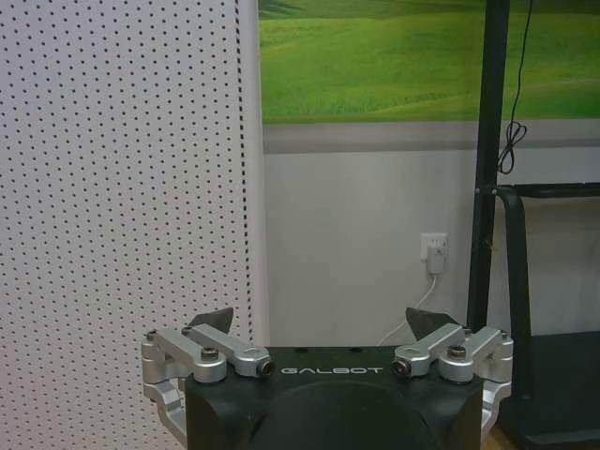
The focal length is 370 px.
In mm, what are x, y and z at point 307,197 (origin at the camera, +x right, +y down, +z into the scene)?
(19, -101, 1110)

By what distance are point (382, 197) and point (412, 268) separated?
251 millimetres

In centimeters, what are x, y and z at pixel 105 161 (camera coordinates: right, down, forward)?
(-29.7, -10.5, 55.6)

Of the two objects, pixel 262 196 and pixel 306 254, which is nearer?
pixel 262 196

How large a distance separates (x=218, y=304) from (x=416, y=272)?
2.497 ft

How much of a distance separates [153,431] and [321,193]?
2.404 feet

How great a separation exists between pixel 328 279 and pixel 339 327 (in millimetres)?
167

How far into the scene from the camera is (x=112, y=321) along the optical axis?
0.600m

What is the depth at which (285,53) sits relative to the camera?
1.031 m

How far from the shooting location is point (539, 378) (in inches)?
38.15

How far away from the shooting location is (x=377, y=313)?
3.915ft

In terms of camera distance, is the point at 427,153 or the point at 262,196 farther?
the point at 427,153

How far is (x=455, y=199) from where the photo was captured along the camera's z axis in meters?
1.142

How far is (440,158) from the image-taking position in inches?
43.94

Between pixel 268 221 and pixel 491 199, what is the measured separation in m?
0.630

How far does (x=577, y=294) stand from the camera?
122.9cm

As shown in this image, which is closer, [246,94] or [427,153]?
[246,94]

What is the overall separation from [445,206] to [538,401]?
0.566 m

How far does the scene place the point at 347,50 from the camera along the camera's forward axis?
1041 millimetres

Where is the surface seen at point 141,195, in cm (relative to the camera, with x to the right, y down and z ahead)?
(-24.8, -5.5, 56.8)

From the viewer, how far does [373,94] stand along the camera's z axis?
42.06 inches
